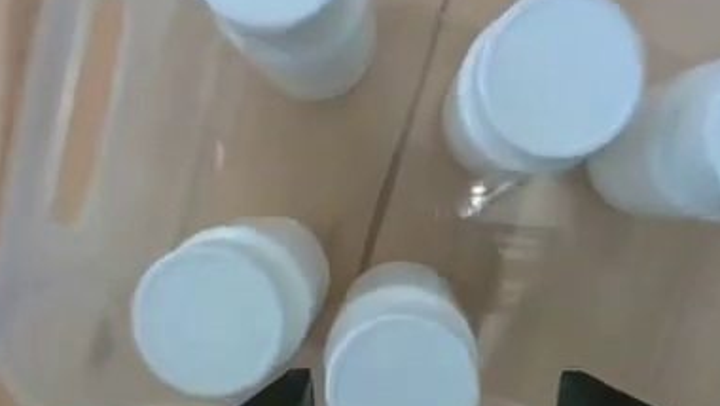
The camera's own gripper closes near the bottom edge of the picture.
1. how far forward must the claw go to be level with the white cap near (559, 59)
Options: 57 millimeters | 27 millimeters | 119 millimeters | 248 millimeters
57 millimeters
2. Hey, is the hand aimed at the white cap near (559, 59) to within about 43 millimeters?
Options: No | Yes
No
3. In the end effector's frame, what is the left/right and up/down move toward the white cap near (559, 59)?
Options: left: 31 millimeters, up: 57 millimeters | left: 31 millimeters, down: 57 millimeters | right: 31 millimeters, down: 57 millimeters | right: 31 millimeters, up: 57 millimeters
right: 31 millimeters, up: 57 millimeters
